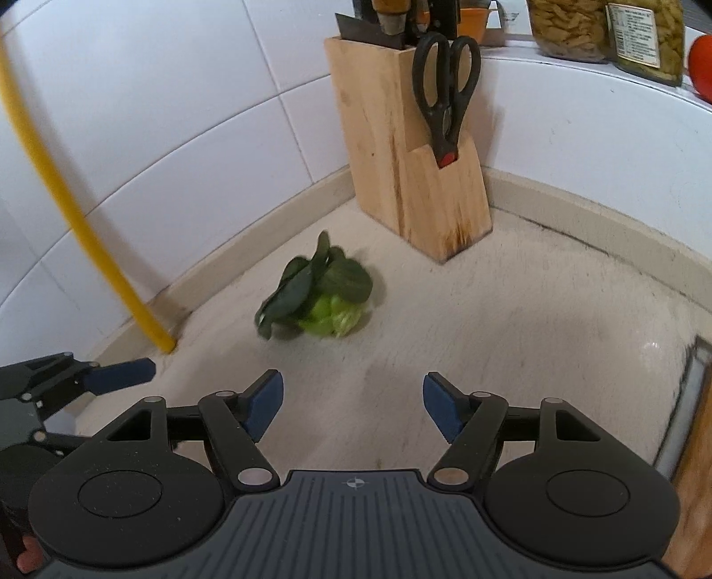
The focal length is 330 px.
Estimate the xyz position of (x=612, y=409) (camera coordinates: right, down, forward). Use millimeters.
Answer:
(174, 72, 167)

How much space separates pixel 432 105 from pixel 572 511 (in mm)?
247

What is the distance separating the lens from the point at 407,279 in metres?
0.305

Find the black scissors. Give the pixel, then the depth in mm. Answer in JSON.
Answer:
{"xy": [445, 94], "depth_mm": 199}

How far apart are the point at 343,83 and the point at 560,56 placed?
208mm

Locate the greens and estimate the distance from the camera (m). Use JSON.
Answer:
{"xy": [318, 299], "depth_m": 0.258}

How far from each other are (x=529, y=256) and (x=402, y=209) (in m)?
0.130

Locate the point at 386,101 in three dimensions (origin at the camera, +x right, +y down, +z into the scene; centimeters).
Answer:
(2.3, -15.2, 22.1)

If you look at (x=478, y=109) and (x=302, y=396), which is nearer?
(x=302, y=396)

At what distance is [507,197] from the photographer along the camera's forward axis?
0.320m

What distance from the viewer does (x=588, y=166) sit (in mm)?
231

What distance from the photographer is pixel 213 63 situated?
0.258 meters

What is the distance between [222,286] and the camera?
375 millimetres

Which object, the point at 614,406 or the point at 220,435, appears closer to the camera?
the point at 220,435

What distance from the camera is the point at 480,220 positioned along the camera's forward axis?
30.2 cm

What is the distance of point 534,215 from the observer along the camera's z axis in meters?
0.305

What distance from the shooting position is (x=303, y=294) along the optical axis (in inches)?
9.65

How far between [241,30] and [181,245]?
25.4cm

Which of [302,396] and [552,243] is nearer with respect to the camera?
[302,396]
